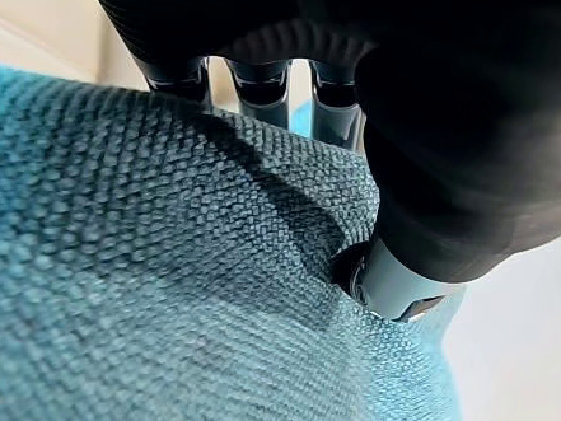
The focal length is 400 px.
Please give distance of the surface at (355,206) from the surface at (195,416).
[1] 11 centimetres
[2] 6 centimetres
[3] 4 centimetres
[4] 2 centimetres
-> [2] 6 centimetres
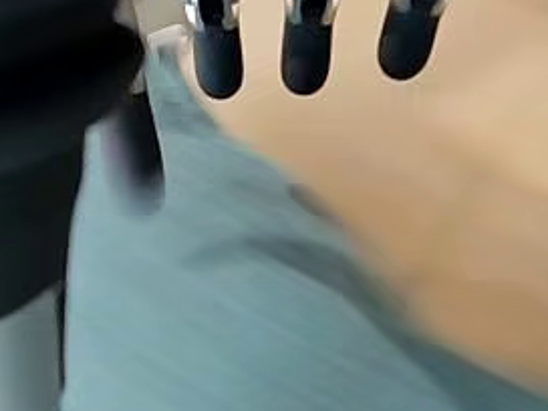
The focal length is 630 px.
Please give distance of the surface at (39,295) from the surface at (202,65).
[1] 20 centimetres
[2] 12 centimetres
-> [2] 12 centimetres
